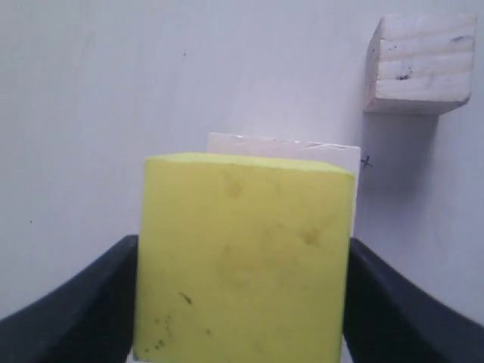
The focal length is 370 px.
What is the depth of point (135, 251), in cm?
10.2
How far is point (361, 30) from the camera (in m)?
0.267
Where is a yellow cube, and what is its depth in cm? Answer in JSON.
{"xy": [244, 238], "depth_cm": 9.0}
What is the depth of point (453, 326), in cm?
7.1
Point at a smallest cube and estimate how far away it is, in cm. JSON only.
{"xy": [420, 56], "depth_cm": 21.3}
